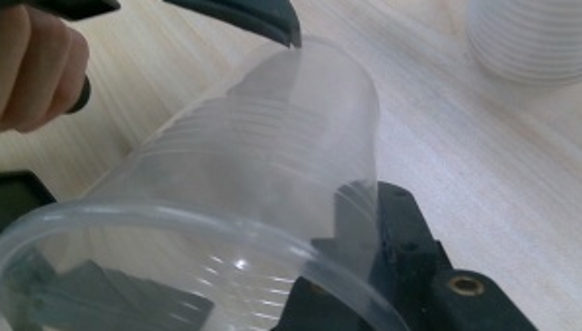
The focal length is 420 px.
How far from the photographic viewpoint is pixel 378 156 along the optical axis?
7.33 inches

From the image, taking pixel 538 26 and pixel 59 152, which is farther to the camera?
pixel 59 152

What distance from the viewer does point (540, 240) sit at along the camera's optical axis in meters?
0.152

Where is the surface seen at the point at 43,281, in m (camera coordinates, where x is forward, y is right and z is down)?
(0.091, -0.051, 0.024)

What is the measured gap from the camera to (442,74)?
0.192 m

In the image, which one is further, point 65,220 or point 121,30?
point 121,30

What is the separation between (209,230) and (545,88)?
6.53 inches

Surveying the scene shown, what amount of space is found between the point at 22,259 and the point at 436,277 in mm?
78

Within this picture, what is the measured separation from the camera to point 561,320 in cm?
14.0

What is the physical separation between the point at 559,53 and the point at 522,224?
68 mm

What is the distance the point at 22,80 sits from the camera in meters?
0.150

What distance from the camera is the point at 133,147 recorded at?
232 millimetres

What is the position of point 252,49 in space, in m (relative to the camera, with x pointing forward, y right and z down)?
(0.233, -0.020, -0.061)

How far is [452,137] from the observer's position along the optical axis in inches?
7.05

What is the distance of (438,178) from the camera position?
0.572ft

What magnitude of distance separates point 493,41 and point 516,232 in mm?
79

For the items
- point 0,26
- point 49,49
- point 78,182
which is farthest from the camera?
point 78,182
